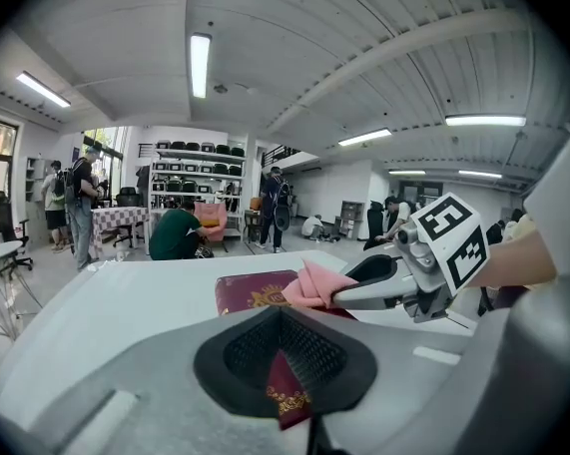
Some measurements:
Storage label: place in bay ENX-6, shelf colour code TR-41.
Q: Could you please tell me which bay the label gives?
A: Bay ENX-6
Q: Report the depth value at the point at (300, 216).
A: I'd estimate 6.89 meters.
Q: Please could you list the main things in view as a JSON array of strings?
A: ["white table", "dark red item with gold decoration", "pink cloth-like item", "gripper with black-and-white markers", "shelves", "people", "ceiling lights", "office chair", "checkered tablecloth"]
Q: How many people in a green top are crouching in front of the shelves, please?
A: One person
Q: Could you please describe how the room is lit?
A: The room is brightly lit by ceiling lights, with some daylight coming in from the left.
